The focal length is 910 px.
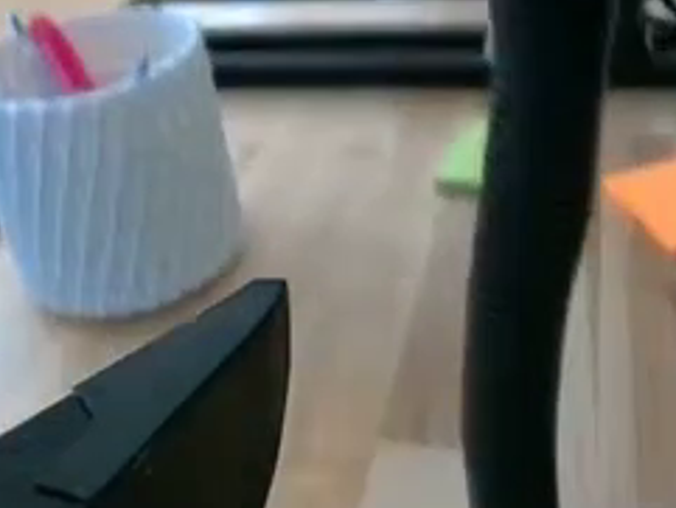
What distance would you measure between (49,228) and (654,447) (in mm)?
280

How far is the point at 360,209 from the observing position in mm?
517

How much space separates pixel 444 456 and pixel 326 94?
1.130 feet

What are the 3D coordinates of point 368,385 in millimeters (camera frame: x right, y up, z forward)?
(15, -56, 402)

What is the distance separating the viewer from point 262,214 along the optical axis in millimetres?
525

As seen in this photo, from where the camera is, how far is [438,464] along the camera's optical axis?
14.24 inches

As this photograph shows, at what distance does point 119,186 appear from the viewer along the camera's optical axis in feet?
1.367

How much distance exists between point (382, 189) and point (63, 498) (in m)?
0.474

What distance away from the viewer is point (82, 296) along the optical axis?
0.449m

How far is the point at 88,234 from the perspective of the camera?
428 millimetres

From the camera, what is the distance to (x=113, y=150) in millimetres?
406

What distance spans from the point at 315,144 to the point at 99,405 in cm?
51.8

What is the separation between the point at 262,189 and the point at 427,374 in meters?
0.193

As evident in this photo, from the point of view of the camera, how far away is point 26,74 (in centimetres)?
45.4

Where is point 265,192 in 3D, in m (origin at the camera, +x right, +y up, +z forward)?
(-0.042, 0.038, 0.545)

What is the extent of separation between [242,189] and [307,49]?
18.0 centimetres

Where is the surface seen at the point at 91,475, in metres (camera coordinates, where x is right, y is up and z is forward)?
(-0.016, -0.015, 0.065)

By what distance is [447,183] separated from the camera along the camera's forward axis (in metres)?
0.521
